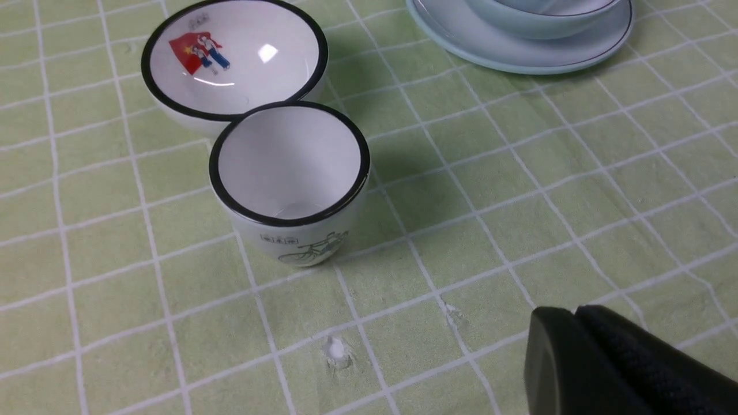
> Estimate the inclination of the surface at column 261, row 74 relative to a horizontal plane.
21°
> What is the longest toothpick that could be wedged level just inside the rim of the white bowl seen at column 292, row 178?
0.068 m
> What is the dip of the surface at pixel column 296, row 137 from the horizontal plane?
72°
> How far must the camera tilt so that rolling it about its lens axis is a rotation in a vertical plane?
58°
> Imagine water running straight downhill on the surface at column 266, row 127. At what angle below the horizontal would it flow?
70°
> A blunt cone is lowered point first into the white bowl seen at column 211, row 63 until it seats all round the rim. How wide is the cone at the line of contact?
0.103 m
